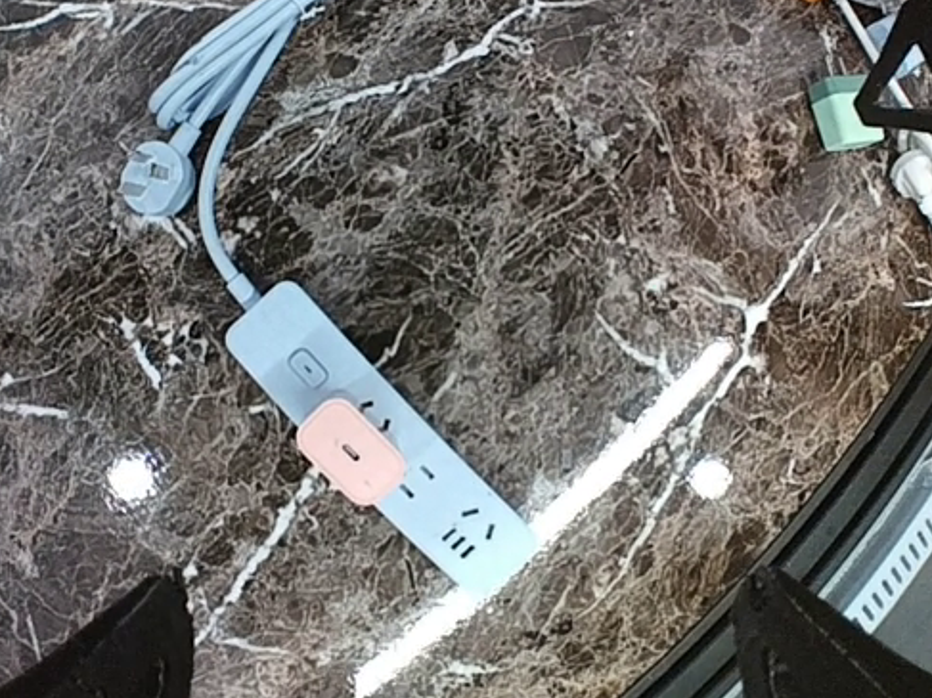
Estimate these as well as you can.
Which image half, left or right, should the arm drop a lid in so it shares a side with the light blue power strip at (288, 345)? left
In the picture, is moving to the light blue power strip from the centre a move towards or away from the left edge? towards
From the wrist camera's view, which side of the pink charger faces toward the gripper: right or left? right
